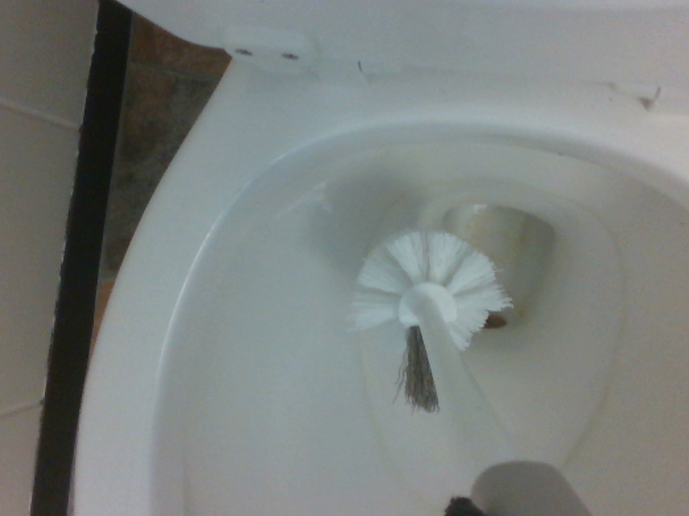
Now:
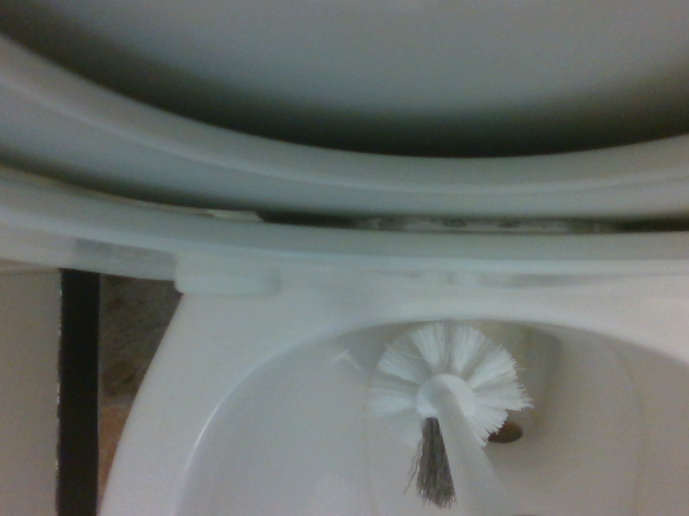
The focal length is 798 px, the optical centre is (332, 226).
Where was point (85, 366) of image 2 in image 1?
[92, 253]
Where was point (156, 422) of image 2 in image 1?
[185, 203]
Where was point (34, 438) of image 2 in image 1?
[38, 307]
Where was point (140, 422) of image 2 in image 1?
[170, 201]
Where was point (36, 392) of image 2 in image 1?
[45, 263]
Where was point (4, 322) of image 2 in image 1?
[24, 186]
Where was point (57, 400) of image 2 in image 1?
[63, 277]
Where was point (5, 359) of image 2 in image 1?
[21, 222]
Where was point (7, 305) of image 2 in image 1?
[28, 171]
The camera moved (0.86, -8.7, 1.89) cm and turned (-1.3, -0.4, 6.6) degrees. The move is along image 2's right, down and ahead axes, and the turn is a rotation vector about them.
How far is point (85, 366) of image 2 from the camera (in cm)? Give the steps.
Match in image 1: (92, 253)
Lens distortion: small
Without the rotation = (92, 253) rotated by (1.3, 0.4, -6.6) degrees = (102, 262)
Shift in y = 262 - 366 = -104 px
Pixels from centre = 262 - 226 = 36 px
Depth = (focal length × move down - pixels from centre × move ahead) / shift = (798 × (-8.7) - 36 × 1.89) / (-104) = (-6942.6 - 68.04) / (-104) = -7010.64 / (-104) = 67.4 cm
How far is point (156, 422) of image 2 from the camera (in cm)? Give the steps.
Match in image 1: (185, 203)
Lens distortion: small
Without the rotation = (185, 203) rotated by (1.3, 0.4, -6.6) degrees = (188, 202)
Shift in y = 202 - 422 = -220 px
Pixels from centre = 202 - 226 = -24 px
Depth = (focal length × move down - pixels from centre × move ahead) / shift = (798 × (-8.7) - (-24) × 1.89) / (-220) = (-6942.6 - (-45.36)) / (-220) = -6897.24 / (-220) = 31.4 cm
